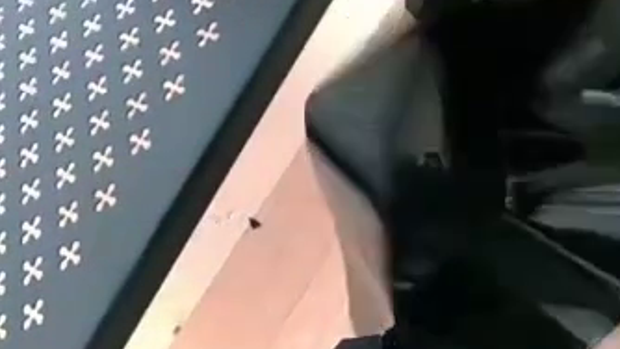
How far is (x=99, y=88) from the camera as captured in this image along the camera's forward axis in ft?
0.57

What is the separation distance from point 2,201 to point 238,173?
6.85 inches

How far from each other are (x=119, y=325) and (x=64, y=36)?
9.4 centimetres

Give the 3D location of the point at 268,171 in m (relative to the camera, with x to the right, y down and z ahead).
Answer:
(-0.022, -0.001, 0.329)

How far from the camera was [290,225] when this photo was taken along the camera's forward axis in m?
0.31

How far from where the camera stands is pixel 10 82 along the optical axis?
18.7 centimetres

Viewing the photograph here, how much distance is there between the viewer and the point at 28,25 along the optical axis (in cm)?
19.6

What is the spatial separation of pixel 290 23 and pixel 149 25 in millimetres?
44

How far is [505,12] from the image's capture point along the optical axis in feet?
0.38

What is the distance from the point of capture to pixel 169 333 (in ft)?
1.02

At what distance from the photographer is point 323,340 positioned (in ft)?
0.93

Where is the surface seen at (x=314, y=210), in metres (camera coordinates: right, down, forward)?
(0.003, 0.019, 0.310)

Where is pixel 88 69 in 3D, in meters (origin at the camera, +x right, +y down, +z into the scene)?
(-0.064, -0.030, 0.178)

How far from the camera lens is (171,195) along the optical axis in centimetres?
14.9

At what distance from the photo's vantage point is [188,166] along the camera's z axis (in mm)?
151

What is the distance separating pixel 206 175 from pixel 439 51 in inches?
2.57
